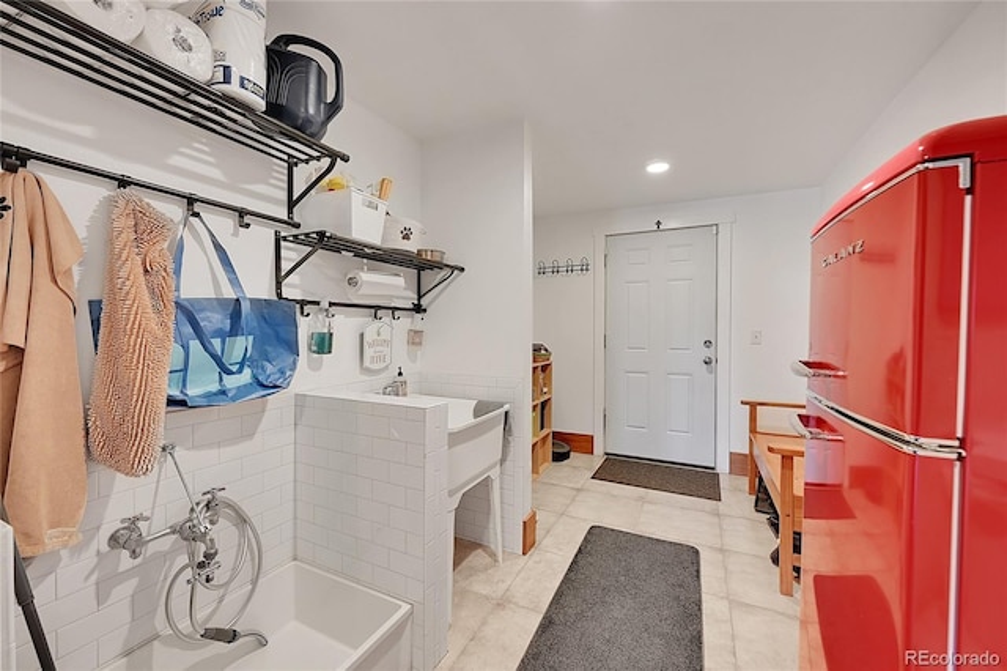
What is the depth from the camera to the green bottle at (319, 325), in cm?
172.7
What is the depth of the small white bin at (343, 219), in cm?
161.1
